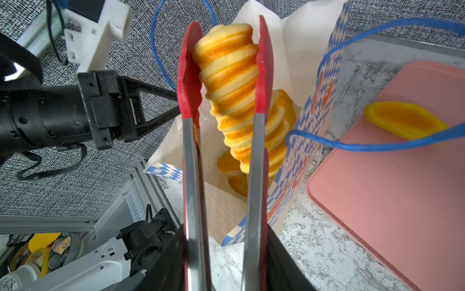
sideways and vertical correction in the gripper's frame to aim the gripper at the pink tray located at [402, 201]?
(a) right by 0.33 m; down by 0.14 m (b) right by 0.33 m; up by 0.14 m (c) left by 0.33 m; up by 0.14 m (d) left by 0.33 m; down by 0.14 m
a
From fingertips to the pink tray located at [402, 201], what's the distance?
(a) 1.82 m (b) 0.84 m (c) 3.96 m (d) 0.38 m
d
